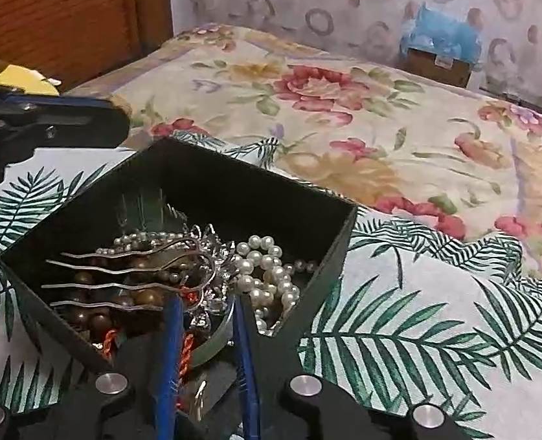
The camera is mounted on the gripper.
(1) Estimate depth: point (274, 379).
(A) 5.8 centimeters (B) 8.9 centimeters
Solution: B
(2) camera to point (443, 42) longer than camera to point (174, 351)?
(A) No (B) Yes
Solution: B
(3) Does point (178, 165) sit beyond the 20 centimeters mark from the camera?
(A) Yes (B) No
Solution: A
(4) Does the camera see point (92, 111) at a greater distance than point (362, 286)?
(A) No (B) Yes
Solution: A
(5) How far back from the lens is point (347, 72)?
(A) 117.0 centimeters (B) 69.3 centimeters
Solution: A
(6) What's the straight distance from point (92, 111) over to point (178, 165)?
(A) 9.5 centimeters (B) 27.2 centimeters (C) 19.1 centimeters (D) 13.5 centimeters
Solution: A
